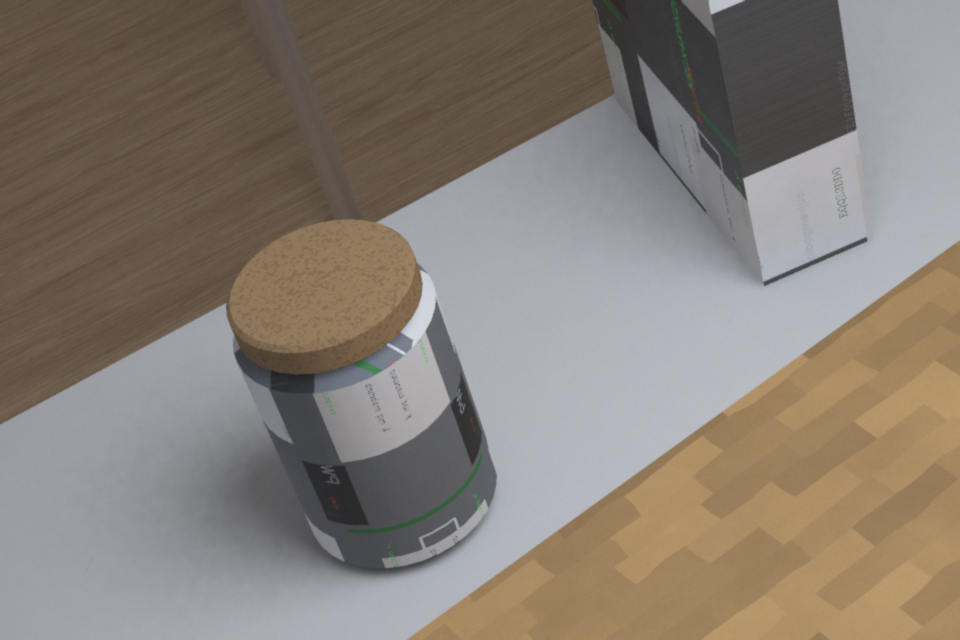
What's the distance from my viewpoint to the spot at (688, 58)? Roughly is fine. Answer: 833 mm.
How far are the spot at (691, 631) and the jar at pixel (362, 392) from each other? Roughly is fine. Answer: 154 mm.
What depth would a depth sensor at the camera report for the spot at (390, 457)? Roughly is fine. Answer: 752 mm.
